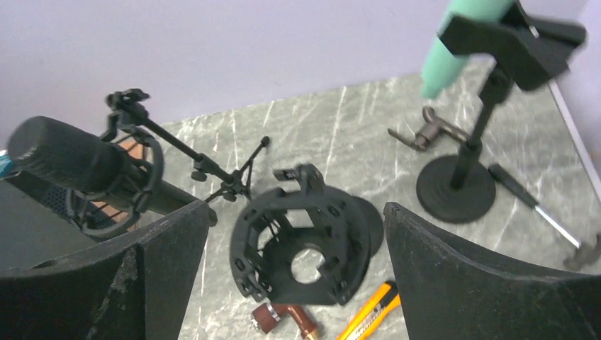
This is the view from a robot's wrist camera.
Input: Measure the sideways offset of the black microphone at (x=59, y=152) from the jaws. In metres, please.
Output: left by 0.164 meters
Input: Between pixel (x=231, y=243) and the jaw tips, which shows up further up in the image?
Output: the jaw tips
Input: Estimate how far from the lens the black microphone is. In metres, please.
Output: around 0.209 meters
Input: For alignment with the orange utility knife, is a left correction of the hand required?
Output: no
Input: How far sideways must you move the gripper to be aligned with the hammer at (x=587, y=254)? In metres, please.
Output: right by 0.361 meters
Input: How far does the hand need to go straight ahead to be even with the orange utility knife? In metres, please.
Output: around 0.050 meters
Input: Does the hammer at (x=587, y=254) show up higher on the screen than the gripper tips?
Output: no
